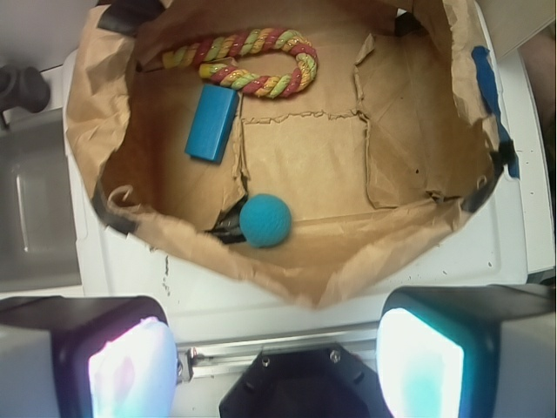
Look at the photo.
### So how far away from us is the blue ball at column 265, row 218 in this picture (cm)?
21.9 cm

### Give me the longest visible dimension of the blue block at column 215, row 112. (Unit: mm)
63 mm

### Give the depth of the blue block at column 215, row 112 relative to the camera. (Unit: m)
0.240 m

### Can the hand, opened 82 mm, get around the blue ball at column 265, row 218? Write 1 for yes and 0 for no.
1

